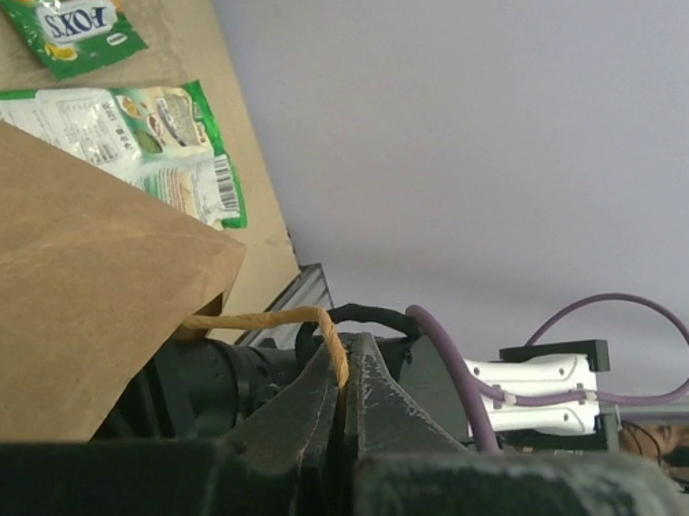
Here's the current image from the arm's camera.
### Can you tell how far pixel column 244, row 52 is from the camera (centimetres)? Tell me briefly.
The depth is 79.8 centimetres.

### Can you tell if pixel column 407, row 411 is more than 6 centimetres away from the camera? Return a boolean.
true

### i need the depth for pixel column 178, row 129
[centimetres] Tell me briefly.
60.1 centimetres.

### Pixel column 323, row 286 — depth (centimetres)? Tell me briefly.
93.3 centimetres, roughly.

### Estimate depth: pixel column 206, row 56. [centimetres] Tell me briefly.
Its depth is about 71.8 centimetres.

